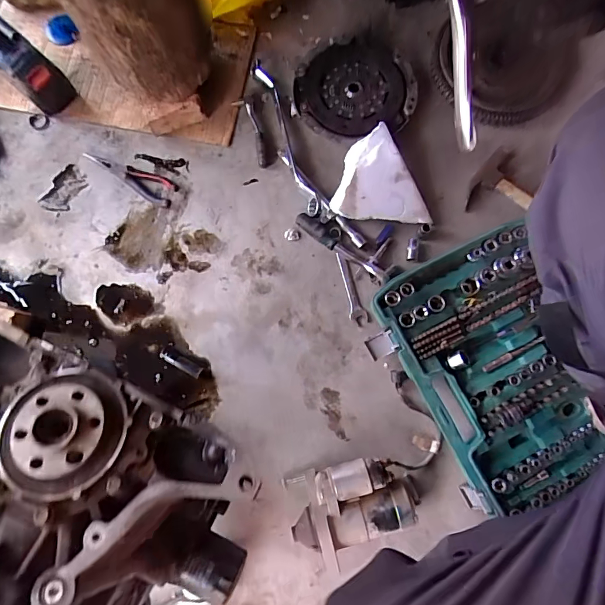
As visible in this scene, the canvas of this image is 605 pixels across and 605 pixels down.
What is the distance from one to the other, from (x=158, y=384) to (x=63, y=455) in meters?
0.421

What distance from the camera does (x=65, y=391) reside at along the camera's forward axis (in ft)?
1.102

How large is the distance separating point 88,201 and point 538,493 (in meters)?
0.935

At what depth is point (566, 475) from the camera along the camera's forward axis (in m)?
0.665

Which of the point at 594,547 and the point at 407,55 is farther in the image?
the point at 407,55

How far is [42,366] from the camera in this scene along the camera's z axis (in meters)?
0.357

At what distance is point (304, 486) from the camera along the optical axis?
0.686 meters

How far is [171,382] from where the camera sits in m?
0.725

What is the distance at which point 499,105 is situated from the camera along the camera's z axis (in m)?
0.788

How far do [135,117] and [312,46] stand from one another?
1.302ft

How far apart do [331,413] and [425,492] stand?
19.9 centimetres

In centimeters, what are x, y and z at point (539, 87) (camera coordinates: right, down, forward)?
(44.7, -40.7, 78.7)

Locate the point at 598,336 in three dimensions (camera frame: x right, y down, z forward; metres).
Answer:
(0.306, 0.035, 0.430)

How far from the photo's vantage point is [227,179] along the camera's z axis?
80.5cm

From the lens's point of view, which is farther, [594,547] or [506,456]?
[506,456]

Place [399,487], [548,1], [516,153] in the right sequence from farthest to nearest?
1. [516,153]
2. [399,487]
3. [548,1]

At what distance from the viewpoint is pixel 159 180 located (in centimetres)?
79.4

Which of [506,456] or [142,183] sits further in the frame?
[142,183]

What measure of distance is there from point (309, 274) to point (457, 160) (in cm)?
38.1

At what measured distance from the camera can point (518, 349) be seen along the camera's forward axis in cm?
71.0

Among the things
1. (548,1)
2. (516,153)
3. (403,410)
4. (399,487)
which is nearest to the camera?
(548,1)

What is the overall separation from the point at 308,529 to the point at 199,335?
365 millimetres

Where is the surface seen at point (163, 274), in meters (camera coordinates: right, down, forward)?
(-0.256, -0.051, 0.767)
